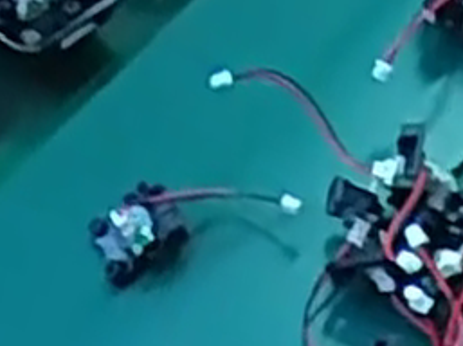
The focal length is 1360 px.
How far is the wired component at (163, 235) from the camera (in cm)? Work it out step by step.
Opposite edges: (106, 278), (296, 197)
Actual size ≈ 5.4 cm
Size in the image = √((296 - 106)² + (278 - 197)²) = 207 px
Distance from the camera = focal length × actual size / size in the image = 1360 × 5.4 / 207 = 35.5 cm
